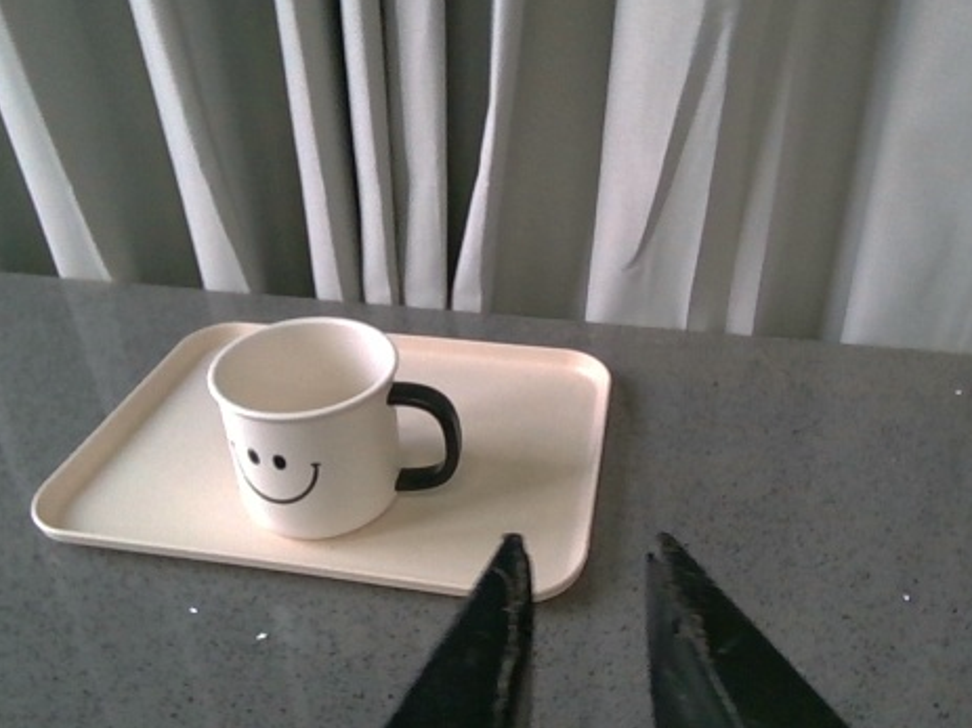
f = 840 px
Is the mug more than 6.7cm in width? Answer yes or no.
Yes
